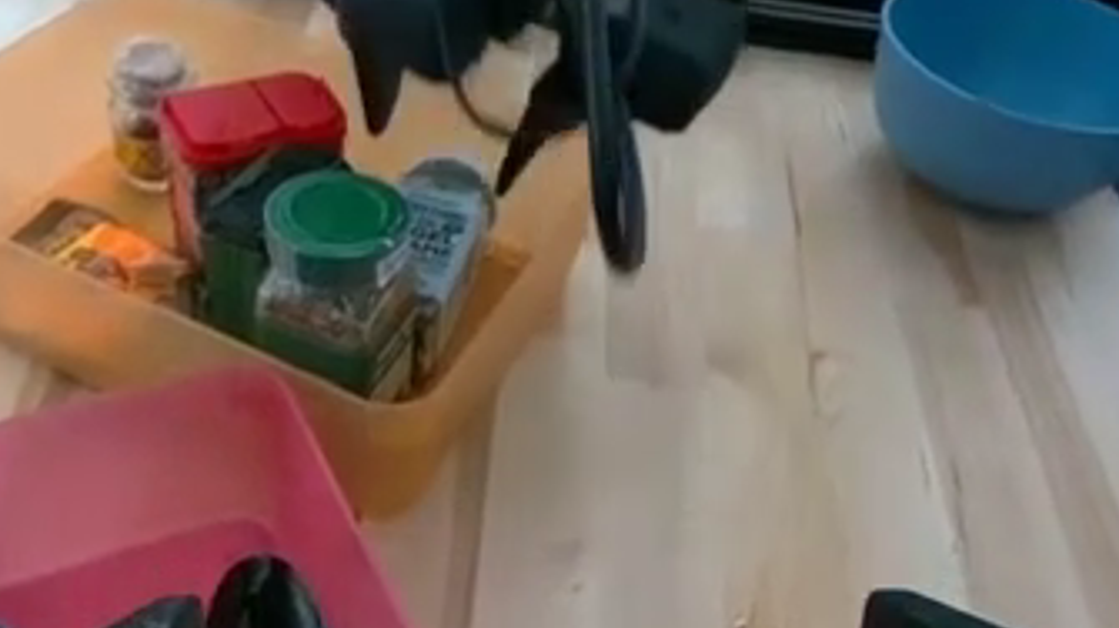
- Turning the camera which way, left or right, would fail to move the jar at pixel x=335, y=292 toward the centre of the frame?
= right
- On a centred gripper, which side is a bumper pad against the red-lidded container at pixel x=252, y=131 least needed, right or left?
= right
